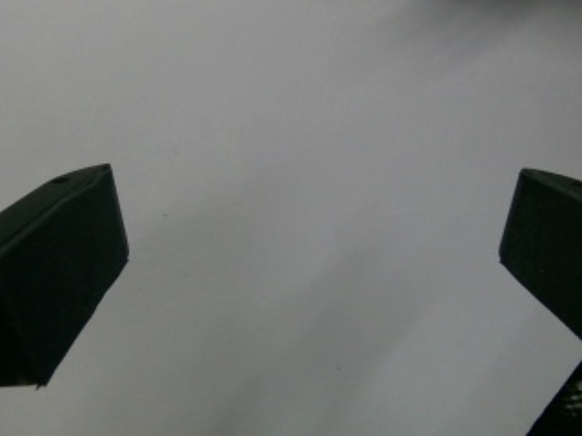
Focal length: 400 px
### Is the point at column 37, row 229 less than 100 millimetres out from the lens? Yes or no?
Yes.

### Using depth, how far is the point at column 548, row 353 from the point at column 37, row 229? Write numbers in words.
One hundred eighty-five millimetres.

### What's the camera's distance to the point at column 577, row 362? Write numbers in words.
One hundred fifty-nine millimetres.

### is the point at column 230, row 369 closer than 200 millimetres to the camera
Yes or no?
Yes.

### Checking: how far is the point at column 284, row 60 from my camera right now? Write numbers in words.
Two hundred seventy millimetres.

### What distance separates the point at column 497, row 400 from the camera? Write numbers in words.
One hundred fifty-one millimetres.

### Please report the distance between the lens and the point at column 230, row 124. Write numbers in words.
Two hundred thirty-six millimetres.

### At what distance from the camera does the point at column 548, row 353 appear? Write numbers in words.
One hundred sixty-one millimetres.

